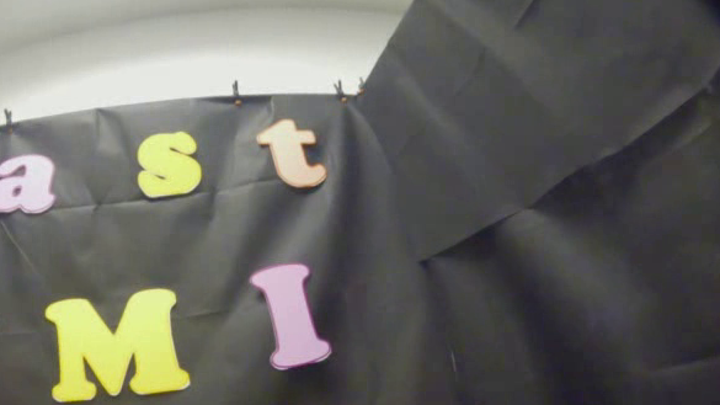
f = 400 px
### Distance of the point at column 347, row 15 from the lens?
Roughly 2.885 metres.

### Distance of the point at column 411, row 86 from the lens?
Roughly 1.278 metres.

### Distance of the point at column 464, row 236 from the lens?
Roughly 1.067 metres.

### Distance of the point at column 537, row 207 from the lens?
Roughly 0.847 metres.

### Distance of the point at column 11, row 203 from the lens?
Roughly 0.843 metres.

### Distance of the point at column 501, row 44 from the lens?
Roughly 0.890 metres.

